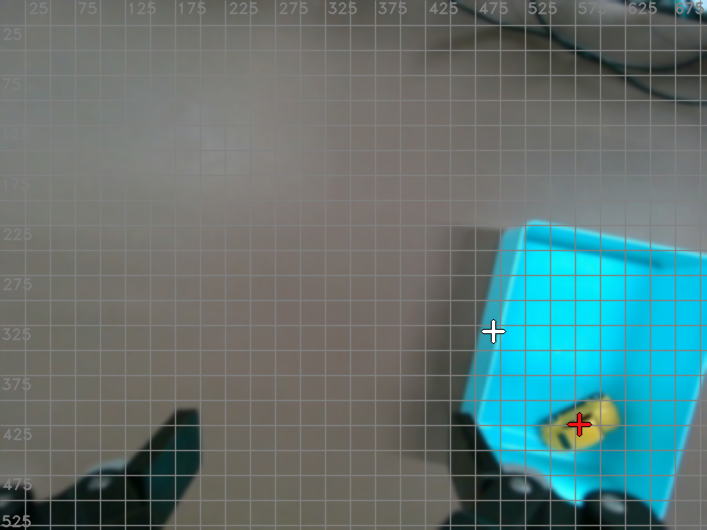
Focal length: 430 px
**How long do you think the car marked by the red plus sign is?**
104 mm.

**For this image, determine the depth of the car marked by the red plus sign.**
561 mm.

